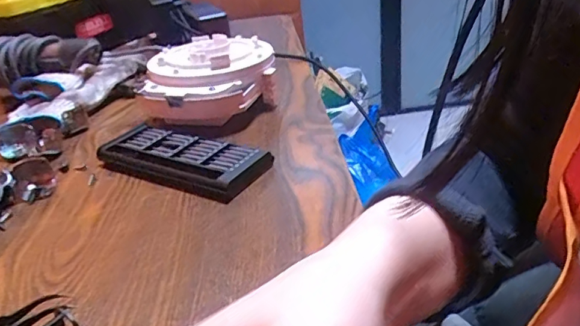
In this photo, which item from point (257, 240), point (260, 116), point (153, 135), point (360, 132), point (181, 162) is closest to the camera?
point (257, 240)

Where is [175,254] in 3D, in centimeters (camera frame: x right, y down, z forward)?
(-7.7, 6.2, 32.5)

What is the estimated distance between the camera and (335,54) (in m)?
1.738

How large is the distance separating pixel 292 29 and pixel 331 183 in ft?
1.572

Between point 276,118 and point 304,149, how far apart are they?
0.080 m

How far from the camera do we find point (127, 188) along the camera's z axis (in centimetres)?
40.9

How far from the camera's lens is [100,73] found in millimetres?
601

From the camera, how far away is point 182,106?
18.87 inches

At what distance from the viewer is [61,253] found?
0.337 meters

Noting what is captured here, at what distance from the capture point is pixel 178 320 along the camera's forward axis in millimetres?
273

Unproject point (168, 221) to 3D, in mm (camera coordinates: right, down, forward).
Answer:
(-91, 44, 362)

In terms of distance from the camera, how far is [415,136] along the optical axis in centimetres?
196.9

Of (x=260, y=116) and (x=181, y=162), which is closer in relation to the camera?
(x=181, y=162)

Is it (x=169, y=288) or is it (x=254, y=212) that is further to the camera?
(x=254, y=212)

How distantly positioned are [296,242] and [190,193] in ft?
0.357

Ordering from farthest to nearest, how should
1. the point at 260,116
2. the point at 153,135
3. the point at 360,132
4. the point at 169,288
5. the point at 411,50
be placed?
the point at 411,50 > the point at 360,132 > the point at 260,116 > the point at 153,135 > the point at 169,288

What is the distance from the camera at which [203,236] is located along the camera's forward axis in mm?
341

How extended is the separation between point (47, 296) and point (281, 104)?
1.042ft

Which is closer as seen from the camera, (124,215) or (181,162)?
(124,215)

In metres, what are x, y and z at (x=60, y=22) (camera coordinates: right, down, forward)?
(-0.318, -0.194, 0.668)

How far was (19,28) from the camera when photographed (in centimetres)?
64.1

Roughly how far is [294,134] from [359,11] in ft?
4.800

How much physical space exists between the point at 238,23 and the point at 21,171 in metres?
0.598
